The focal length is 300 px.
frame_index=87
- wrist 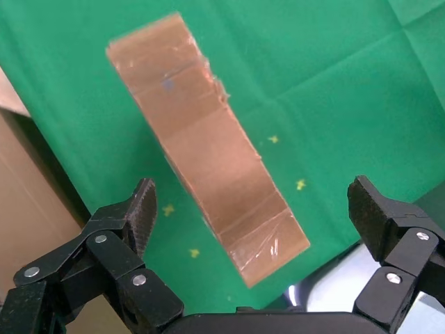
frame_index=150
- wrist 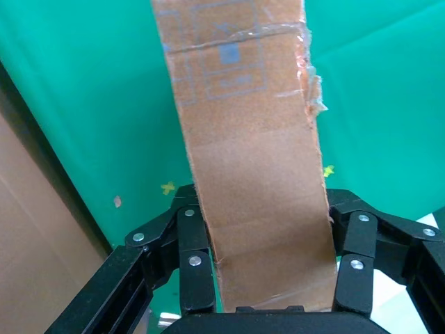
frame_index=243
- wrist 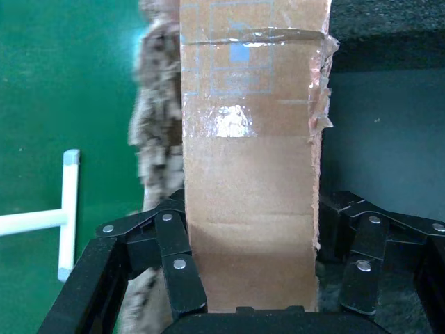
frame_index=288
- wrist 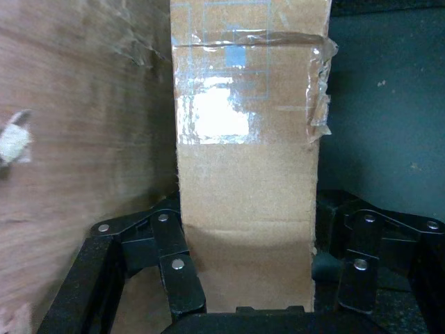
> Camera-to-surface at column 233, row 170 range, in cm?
Roughly 11.5 centimetres.
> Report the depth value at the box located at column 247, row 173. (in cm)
Roughly 11.5 centimetres.
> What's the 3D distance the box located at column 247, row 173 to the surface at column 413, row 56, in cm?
Roughly 20.6 centimetres.
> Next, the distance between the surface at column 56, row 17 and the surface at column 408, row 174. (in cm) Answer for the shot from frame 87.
Roughly 57.4 centimetres.
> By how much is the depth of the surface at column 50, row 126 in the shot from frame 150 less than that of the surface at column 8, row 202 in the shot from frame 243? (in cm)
15.2 centimetres.
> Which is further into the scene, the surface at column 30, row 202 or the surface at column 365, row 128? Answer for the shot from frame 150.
The surface at column 365, row 128.
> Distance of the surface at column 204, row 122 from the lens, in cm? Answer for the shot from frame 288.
Roughly 11.4 centimetres.
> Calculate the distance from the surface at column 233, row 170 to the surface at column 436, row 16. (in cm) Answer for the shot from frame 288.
Roughly 22.9 centimetres.
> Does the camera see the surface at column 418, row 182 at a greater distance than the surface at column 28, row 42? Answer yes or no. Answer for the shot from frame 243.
No.
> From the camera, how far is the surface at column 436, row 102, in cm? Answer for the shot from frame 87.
Roughly 51.5 centimetres.
